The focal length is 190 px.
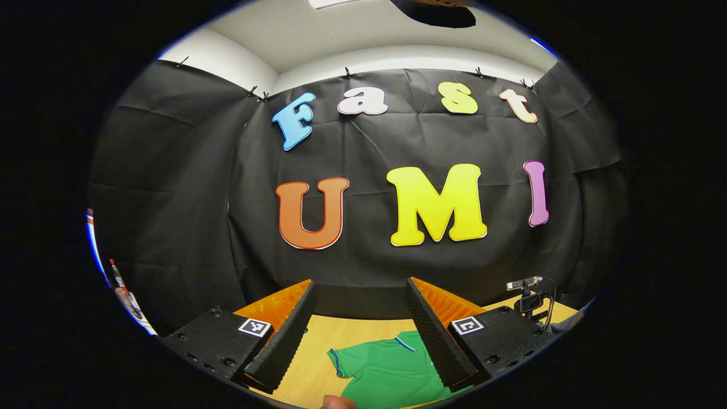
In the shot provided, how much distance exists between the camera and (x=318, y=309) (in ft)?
1.989

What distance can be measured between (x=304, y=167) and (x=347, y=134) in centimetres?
24.5

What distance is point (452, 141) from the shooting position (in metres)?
0.604

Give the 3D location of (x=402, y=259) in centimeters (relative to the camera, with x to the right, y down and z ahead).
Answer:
(13.2, 20.1, 55.7)

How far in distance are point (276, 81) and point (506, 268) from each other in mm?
2062

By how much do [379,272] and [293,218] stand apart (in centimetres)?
39.3

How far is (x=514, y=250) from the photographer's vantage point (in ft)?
1.475

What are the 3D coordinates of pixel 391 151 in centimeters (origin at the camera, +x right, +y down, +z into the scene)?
(10.8, -23.2, 65.5)

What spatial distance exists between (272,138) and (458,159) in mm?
900

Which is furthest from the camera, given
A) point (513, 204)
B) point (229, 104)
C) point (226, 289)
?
point (229, 104)

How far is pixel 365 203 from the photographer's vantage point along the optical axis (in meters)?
0.627

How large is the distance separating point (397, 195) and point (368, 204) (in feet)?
0.345

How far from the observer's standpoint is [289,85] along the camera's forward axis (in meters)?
1.006

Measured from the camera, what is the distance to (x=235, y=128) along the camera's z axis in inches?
29.73

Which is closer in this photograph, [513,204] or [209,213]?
[513,204]

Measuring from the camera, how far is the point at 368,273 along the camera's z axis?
575 mm

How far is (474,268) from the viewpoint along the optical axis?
503 millimetres

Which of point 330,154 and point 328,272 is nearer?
point 328,272

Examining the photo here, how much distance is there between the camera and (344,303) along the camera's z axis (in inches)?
23.03

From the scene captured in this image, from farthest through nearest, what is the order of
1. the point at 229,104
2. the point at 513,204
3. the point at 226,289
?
1. the point at 229,104
2. the point at 226,289
3. the point at 513,204

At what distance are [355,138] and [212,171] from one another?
0.688m

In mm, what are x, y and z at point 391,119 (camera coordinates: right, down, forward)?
(123, -415, 683)

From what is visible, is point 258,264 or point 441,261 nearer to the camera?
point 441,261
